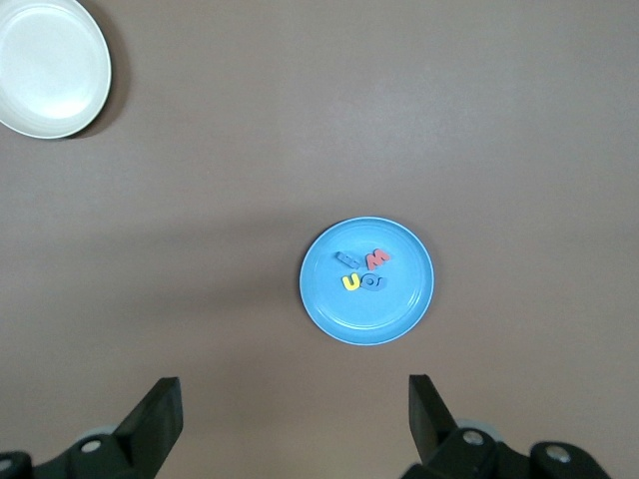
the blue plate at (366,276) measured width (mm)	198
